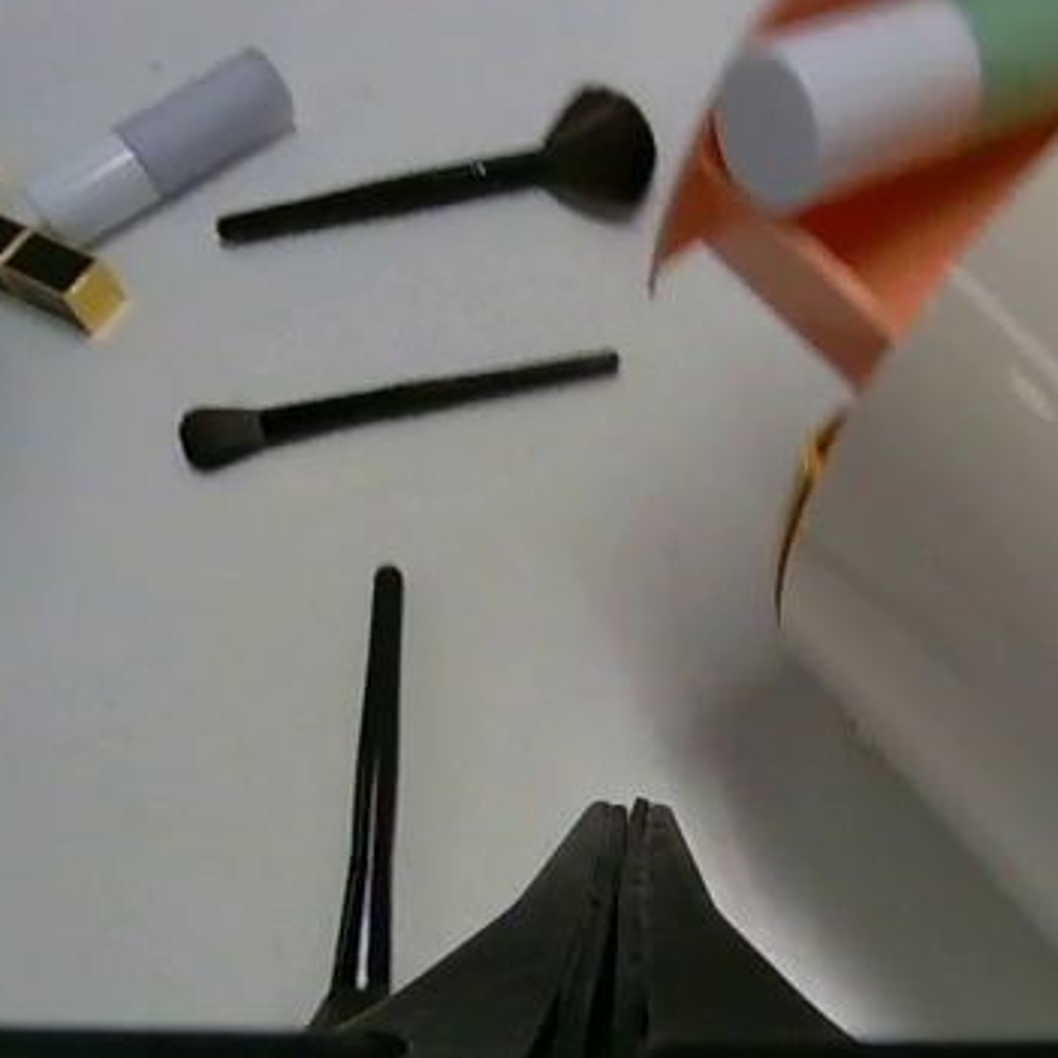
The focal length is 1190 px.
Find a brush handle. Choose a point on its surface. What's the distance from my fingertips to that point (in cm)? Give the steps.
Where the fingertips would meet: pixel (629, 836), depth ≈ 14.9 cm
Brush handle: pixel (507, 173), depth ≈ 50.1 cm
Forward = object depth - fingertip depth = 50.1 - 14.9 = 35.2 cm
Right of the fingertips ≈ -6.7 cm
Down from the fingertips ≈ -24.3 cm
Straight-line distance = √(forward² + right² + down²) = √(35.2² + (-6.7)² + (-24.3)²) = 43.3 cm
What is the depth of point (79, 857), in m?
0.399
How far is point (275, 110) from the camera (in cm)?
51.0
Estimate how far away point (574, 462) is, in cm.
45.4
